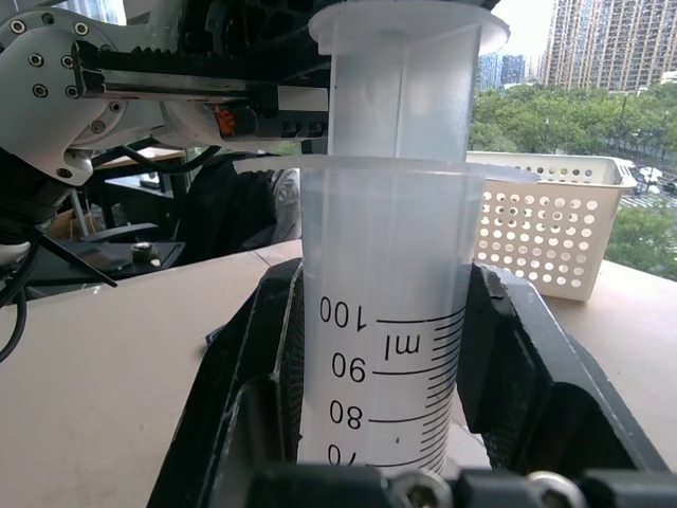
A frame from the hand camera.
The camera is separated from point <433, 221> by 3 inches.
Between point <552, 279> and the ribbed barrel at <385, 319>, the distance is 16 inches.
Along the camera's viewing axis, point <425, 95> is 3 inches out.
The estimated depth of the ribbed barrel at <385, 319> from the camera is 3 inches.
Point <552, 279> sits 16 inches from the camera.
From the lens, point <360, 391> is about 3 inches away.
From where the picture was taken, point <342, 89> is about 3 inches away.
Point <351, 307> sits 3 inches from the camera.
